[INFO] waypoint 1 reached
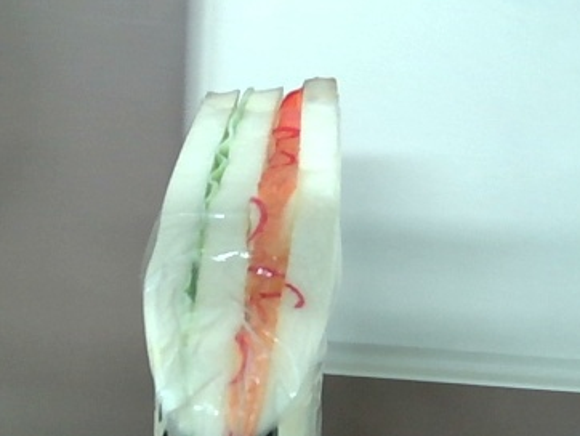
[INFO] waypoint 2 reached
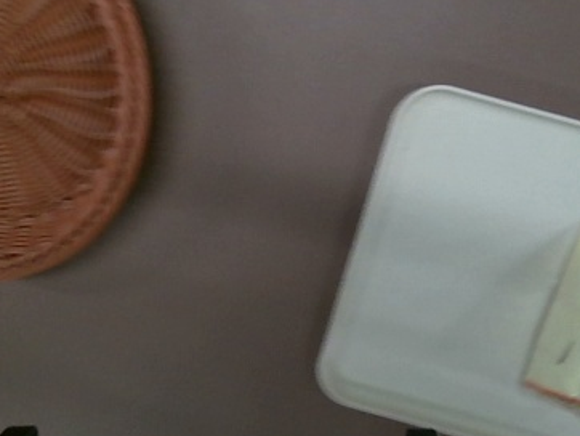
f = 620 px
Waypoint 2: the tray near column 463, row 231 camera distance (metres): 0.475
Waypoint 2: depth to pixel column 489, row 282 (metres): 0.481
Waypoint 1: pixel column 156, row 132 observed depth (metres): 0.381
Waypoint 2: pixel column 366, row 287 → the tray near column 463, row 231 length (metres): 0.086
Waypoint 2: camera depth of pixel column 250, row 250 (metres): 0.496
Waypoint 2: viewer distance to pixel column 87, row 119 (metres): 0.470
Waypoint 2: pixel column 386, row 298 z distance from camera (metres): 0.492
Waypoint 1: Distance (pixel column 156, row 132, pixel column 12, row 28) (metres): 0.104
